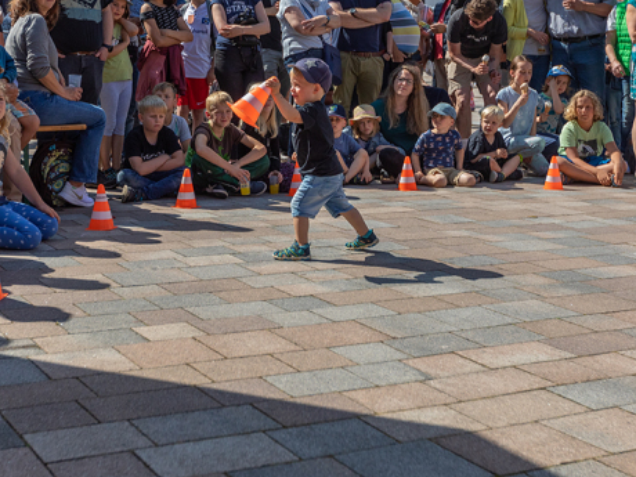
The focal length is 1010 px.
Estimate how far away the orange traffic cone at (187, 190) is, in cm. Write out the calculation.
Edge pixels: (189, 168), (178, 207)
Real size ~ 37.2 cm
Size in pixels = sqrt((189 - 178)**2 + (207 - 168)**2) = 41 px
Depth = focal length * real size / size in pixels = 1010 * 37.2 / 41 = 916.4 cm
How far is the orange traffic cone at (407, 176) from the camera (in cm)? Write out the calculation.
Edge pixels: (405, 156), (408, 191)
Real size ~ 35.9 cm
Size in pixels = sqrt((408 - 405)**2 + (191 - 156)**2) = 35 px
Depth = focal length * real size / size in pixels = 1010 * 35.9 / 35 = 1036.0 cm
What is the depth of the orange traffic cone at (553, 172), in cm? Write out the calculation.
Edge pixels: (555, 155), (554, 190)
Real size ~ 35.4 cm
Size in pixels = sqrt((555 - 554)**2 + (190 - 155)**2) = 35 px
Depth = focal length * real size / size in pixels = 1010 * 35.4 / 35 = 1021.5 cm
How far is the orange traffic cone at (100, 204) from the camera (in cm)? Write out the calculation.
Edge pixels: (103, 184), (90, 230)
Real size ~ 36.8 cm
Size in pixels = sqrt((103 - 90)**2 + (230 - 184)**2) = 48 px
Depth = focal length * real size / size in pixels = 1010 * 36.8 / 48 = 774.3 cm
